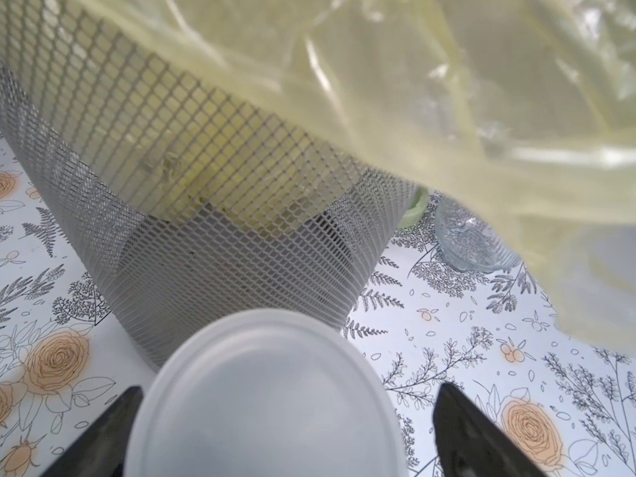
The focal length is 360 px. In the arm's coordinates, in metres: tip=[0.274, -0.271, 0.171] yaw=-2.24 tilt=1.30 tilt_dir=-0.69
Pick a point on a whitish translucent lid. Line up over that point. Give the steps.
Whitish translucent lid: pixel (264, 432)
Going straight down, the gripper lands at: (286, 399)
Offset right in the image ≈ -0.006 m
Offset up in the image ≈ -0.011 m
Image right, in the arm's axes = (cos(yaw), sin(yaw)) = (cos(-2.24), sin(-2.24)) = (-0.620, -0.784)
Image up, in the arm's axes = (-sin(yaw), cos(yaw)) = (0.784, -0.620)
Move = offset right * image right + offset up * image up = -0.006 * (-0.620, -0.784) + (-0.011) * (0.784, -0.620) = (-0.005, 0.012) m
Goal = tip + move = (0.274, -0.271) + (-0.005, 0.012) = (0.269, -0.259) m
Distance to move = sqrt((-0.005)^2 + 0.012^2) = 0.013 m
Lined up before the move (within 0.02 m)? 0.013 < 0.02, so yes
